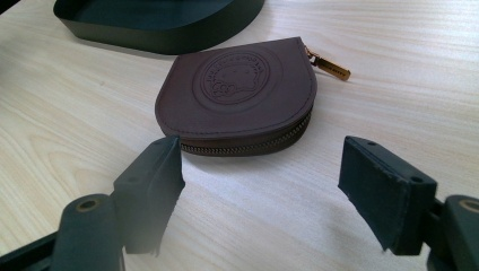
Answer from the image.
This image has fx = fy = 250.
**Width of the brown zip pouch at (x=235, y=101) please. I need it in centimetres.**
10.5

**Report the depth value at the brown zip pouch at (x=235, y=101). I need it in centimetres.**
15.6

